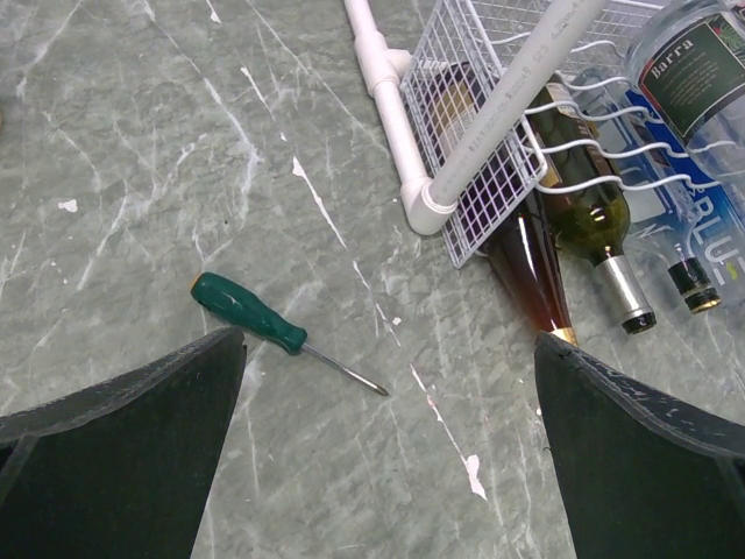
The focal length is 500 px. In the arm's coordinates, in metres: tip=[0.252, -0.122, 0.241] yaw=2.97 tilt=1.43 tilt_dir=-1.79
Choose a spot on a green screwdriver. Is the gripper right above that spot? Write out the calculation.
Green screwdriver: pixel (219, 294)
Where the gripper would land: (287, 473)
Offset right in the image ≈ -0.065 m
Offset up in the image ≈ 0.108 m
Image right, in the arm's axes = (cos(yaw), sin(yaw)) = (cos(2.97), sin(2.97)) = (-0.985, 0.171)
Image up, in the arm's axes = (-sin(yaw), cos(yaw)) = (-0.171, -0.985)
Move = offset right · image right + offset up · image up = -0.065 · (-0.985, 0.171) + 0.108 · (-0.171, -0.985) = (0.046, -0.117) m
Target = tip + move = (0.252, -0.122) + (0.046, -0.117) = (0.298, -0.239) m
Distance to move = √(0.046² + (-0.117)²) = 0.126 m
Lined up (within 0.02 m)? 0.126 ≥ 0.02, so no
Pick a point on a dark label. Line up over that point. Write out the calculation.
Dark label: pixel (706, 69)
Where the gripper would land: (287, 473)
Offset right in the image ≈ 0.275 m
Offset up in the image ≈ 0.303 m
Image right, in the arm's axes = (cos(yaw), sin(yaw)) = (cos(2.97), sin(2.97)) = (-0.985, 0.171)
Image up, in the arm's axes = (-sin(yaw), cos(yaw)) = (-0.171, -0.985)
Move = offset right · image right + offset up · image up = 0.275 · (-0.985, 0.171) + 0.303 · (-0.171, -0.985) = (-0.323, -0.251) m
Target = tip + move = (0.252, -0.122) + (-0.323, -0.251) = (-0.071, -0.373) m
Distance to move = √((-0.323)² + (-0.251)²) = 0.409 m
Lined up before the move (within 0.02 m)? 0.409 ≥ 0.02, so no
